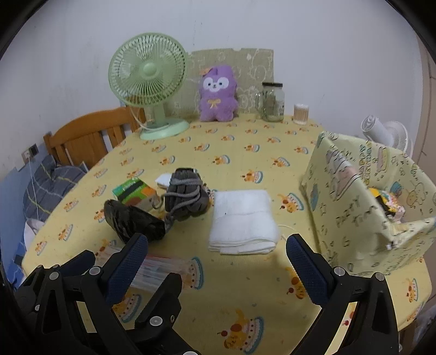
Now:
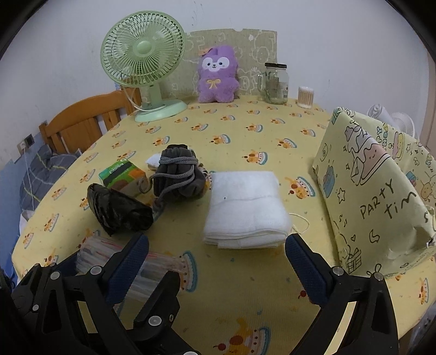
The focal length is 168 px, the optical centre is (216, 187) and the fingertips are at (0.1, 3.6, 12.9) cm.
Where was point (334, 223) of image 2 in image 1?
[318, 232]
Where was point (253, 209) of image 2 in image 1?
[248, 222]
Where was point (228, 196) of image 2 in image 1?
[228, 211]
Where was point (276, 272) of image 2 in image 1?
[267, 272]
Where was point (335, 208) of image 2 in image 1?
[319, 219]
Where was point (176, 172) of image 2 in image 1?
[184, 192]
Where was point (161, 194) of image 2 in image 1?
[172, 210]
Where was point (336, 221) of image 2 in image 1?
[319, 230]
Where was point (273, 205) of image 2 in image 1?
[265, 218]
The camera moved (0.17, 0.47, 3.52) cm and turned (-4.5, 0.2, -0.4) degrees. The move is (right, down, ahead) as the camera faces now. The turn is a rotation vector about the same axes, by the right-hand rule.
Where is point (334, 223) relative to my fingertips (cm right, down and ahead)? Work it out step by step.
In image 1: (318, 232)
Lens distortion: too large to triangulate
Depth: about 13.1 cm
Right of the camera: about 11.4 cm
Down from the camera: about 3.5 cm
From the fingertips = (right, down, depth) - fingertips = (11.4, 3.5, 13.1) - (0.1, 3.6, 12.9) = (11.3, -0.1, 0.2) cm
Between the fingers? no
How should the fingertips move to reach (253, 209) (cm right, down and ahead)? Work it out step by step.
In image 1: (248, 222)
Lens distortion: small
With the camera's turn undone = (248, 222) rotated by (4.5, -0.2, 0.4) degrees = (247, 209)
Parallax in x = 247 - 253 = -6 px, too small to triangulate
Depth: about 13.7 cm
Right of the camera = (x - centre x) * depth / focal length = (253 - 216) * 13.7 / 168 = 3.0 cm
Down from the camera = (y - centre y) * depth / focal length = (209 - 187) * 13.7 / 168 = 1.8 cm
From the fingertips = (right, down, depth) - fingertips = (3.0, 1.8, 13.7) - (0.1, 3.6, 12.9) = (2.9, -1.8, 0.8) cm
Between the fingers? maybe
